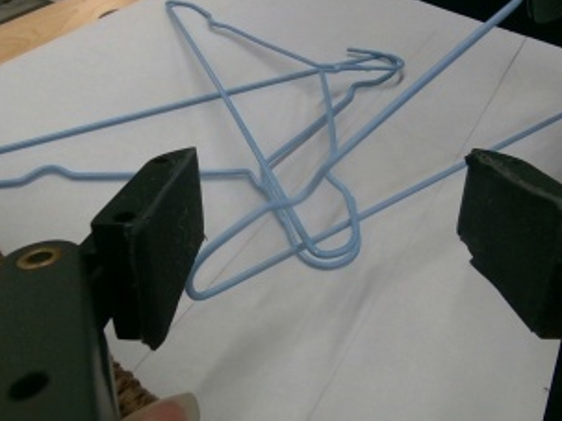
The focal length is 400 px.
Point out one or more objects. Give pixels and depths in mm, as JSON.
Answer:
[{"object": "crossed hooks", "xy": [321, 242], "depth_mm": 276}]

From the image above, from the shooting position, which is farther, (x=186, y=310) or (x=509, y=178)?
(x=186, y=310)

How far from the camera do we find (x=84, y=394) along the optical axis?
5.0 centimetres

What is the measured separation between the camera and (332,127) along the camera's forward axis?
34.8cm

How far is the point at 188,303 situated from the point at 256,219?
7.4 cm

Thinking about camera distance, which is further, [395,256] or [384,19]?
[384,19]

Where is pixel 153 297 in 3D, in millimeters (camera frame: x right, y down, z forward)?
(-26, 18, 83)

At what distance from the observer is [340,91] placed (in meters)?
0.38

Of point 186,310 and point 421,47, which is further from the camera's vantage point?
point 421,47

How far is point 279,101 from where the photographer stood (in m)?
0.37

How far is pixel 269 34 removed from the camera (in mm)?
437

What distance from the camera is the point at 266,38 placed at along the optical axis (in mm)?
432

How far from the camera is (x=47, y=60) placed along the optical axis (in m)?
0.39

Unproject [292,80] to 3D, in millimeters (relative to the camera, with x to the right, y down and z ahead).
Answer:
(11, -125, 387)

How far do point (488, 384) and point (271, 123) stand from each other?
9.87 inches

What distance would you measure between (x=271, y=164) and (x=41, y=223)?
16.4cm

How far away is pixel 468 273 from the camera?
0.26m

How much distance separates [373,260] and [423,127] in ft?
0.50
